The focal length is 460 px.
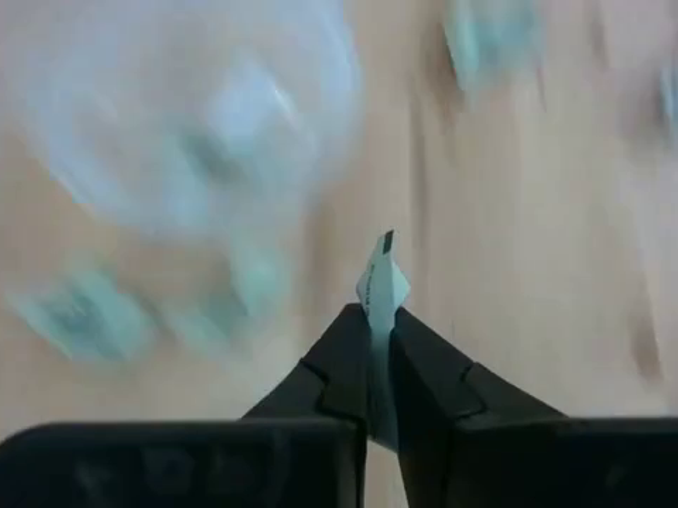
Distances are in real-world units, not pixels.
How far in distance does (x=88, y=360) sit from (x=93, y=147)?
9.3cm

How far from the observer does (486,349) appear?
168 mm

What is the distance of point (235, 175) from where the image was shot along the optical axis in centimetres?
19.3

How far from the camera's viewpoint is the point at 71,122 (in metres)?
0.205

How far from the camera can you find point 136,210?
190mm

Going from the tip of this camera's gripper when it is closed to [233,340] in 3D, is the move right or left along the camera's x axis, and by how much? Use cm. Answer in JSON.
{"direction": "left", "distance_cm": 5.0}

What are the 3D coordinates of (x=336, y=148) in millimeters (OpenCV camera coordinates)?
(-1, -45, 196)

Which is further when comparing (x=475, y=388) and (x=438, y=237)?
(x=438, y=237)

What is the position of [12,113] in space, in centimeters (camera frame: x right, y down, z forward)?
(-15.0, -6.4, 20.7)

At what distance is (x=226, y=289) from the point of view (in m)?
0.179

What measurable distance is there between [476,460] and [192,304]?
143 millimetres

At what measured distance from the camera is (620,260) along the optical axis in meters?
0.176

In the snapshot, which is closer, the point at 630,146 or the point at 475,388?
the point at 475,388

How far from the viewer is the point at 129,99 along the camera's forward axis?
0.677 ft

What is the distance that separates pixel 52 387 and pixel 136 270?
5.2cm

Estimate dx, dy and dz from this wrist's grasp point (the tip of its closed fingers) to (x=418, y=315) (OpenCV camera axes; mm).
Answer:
(19, 5, 64)

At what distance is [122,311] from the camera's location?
177 millimetres

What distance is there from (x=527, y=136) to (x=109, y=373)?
19.3 cm

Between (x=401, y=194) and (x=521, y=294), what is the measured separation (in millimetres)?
61

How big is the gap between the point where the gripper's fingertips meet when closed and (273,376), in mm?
74

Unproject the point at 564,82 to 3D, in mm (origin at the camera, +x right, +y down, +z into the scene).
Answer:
(101, -77, 202)

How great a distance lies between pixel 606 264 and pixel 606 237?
0.037ft

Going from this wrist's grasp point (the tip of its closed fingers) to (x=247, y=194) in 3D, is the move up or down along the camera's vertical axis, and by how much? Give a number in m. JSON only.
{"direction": "up", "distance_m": 0.043}

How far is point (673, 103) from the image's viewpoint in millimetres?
197
